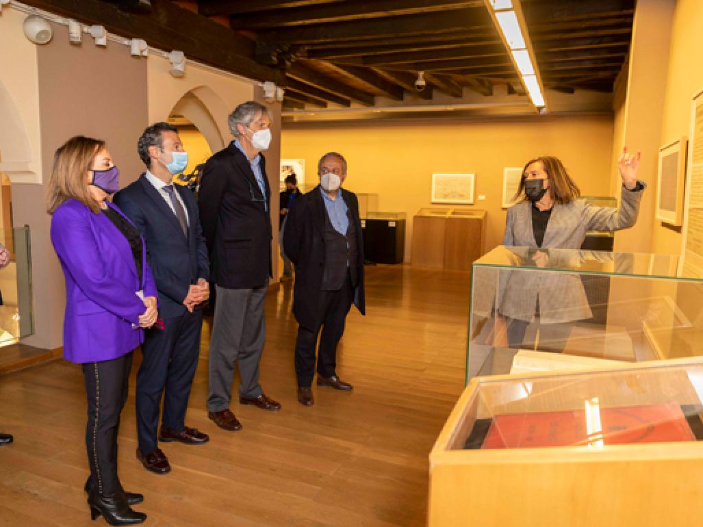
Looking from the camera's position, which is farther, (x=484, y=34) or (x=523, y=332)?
(x=484, y=34)

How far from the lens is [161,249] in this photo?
2916 millimetres

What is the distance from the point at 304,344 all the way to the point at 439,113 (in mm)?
9286

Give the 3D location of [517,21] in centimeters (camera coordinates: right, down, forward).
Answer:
(135, -198, 483)

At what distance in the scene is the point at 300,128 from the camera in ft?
45.4

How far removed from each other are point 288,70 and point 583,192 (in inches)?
257

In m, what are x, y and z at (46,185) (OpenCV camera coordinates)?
(-2.54, -0.65, 4.73)

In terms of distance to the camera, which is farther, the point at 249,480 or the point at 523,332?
the point at 249,480

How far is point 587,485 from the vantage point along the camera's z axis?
3.43ft

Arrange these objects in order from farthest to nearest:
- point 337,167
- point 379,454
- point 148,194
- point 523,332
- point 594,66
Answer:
point 594,66 → point 337,167 → point 379,454 → point 148,194 → point 523,332

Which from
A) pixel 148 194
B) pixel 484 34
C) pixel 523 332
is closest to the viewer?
pixel 523 332

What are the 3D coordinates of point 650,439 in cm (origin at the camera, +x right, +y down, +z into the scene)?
(61, 36, 121)

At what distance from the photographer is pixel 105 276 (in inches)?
89.3

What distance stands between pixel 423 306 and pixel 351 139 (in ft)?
21.7

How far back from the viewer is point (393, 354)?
5.40 m

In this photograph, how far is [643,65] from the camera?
569 centimetres

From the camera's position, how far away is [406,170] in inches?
510

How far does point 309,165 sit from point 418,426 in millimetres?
10724

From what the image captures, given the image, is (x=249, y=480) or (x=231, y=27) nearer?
(x=249, y=480)

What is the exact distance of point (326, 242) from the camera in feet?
13.0

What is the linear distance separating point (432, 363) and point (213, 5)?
4.46 m

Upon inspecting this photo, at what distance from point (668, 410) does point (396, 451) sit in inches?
87.9

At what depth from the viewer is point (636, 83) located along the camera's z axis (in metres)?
5.71
